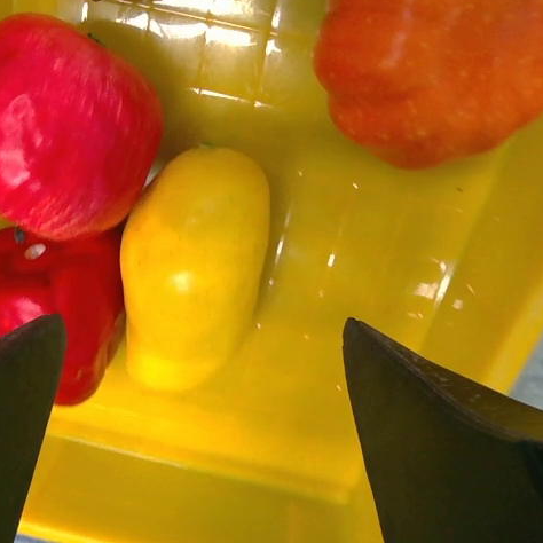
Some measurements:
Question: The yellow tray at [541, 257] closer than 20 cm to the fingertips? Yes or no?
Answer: Yes

